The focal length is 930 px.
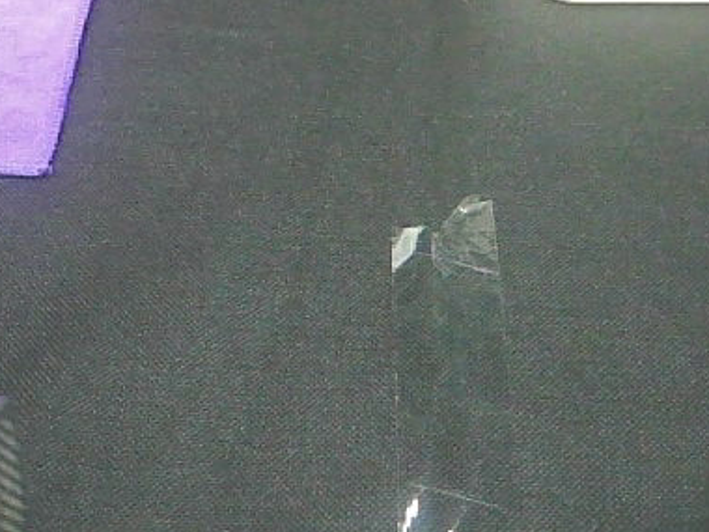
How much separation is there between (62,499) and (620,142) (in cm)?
27.3

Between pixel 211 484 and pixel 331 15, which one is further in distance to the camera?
pixel 331 15

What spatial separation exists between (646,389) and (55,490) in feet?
0.718

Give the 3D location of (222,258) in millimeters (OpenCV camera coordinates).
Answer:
(-54, -3, 383)

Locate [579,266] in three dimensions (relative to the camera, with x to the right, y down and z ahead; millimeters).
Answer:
(92, 0, 384)

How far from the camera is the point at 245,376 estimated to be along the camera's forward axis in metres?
0.357

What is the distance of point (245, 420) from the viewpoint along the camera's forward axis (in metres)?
0.348

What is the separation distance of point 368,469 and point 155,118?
18.7 cm

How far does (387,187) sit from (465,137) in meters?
0.046

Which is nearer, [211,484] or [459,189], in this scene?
[211,484]

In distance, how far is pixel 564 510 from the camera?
33.3 centimetres

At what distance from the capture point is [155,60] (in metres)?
0.438

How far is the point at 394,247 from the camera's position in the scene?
38.7cm

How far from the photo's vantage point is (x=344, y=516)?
33.1 centimetres

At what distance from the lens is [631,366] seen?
36.1 cm

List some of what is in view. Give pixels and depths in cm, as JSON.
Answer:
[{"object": "cover", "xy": [454, 435], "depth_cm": 34.6}]

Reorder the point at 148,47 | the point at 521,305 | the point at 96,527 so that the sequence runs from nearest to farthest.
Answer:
the point at 96,527, the point at 521,305, the point at 148,47

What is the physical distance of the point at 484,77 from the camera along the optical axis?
17.13 inches
